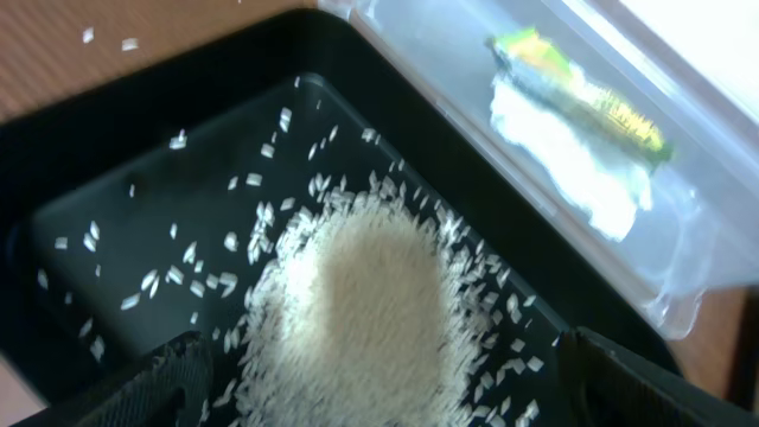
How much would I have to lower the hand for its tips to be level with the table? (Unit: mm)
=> 85 millimeters
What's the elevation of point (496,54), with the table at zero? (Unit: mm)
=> 31 millimeters
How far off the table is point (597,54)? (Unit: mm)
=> 0 millimeters
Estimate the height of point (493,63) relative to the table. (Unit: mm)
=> 28 millimeters
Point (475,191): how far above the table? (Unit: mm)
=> 22 millimeters
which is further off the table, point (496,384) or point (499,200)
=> Point (499,200)
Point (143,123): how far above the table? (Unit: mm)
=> 17 millimeters
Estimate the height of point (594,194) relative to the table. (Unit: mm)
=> 24 millimeters
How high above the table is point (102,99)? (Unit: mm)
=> 35 millimeters
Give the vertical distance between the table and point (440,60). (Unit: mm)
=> 17 millimeters
